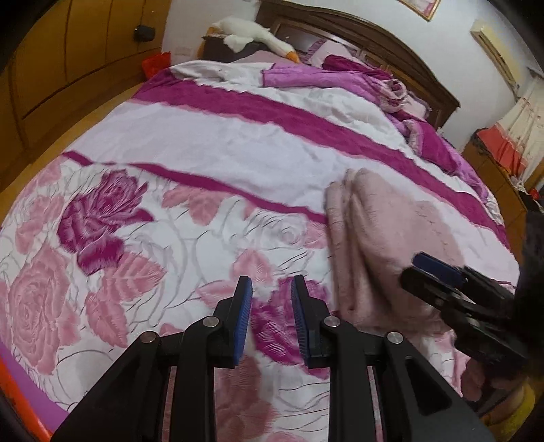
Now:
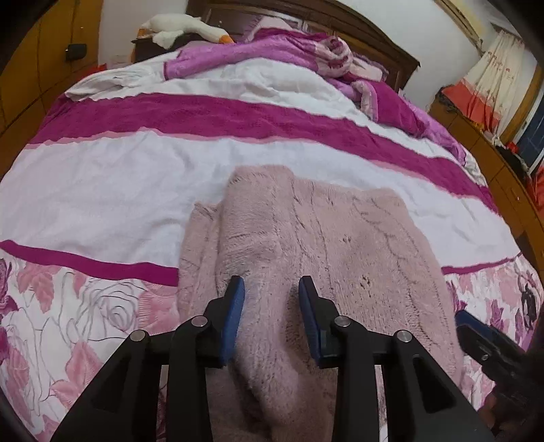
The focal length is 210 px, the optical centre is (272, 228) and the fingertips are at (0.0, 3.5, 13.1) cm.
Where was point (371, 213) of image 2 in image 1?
[421, 210]
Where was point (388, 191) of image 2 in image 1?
[429, 204]
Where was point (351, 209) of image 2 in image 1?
[411, 207]
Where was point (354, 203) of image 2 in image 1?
[411, 204]
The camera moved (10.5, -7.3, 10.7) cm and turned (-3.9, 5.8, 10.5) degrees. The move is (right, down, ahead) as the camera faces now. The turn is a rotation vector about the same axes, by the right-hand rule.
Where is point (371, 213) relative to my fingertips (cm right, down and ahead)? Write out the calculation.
Match in image 1: (421, 210)
Lens distortion: too large to triangulate
Estimated depth ≈ 17.8 cm
Right of the camera ≈ 9.2 cm
Down from the camera ≈ -1.4 cm
From the fingertips = (right, down, depth) - fingertips = (9.2, -1.4, 17.8) - (0.0, 3.5, 13.1) = (9.2, -4.9, 4.7) cm
Would closing now pinch that exact spot? no
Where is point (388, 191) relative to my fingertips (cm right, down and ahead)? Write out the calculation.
Match in image 1: (429, 204)
Lens distortion: too large to triangulate
Estimated depth ≈ 20.2 cm
Right of the camera ≈ 12.7 cm
Down from the camera ≈ -4.0 cm
From the fingertips = (right, down, depth) - fingertips = (12.7, -4.0, 20.2) - (0.0, 3.5, 13.1) = (12.7, -7.5, 7.1) cm
Would closing now pinch that exact spot? no
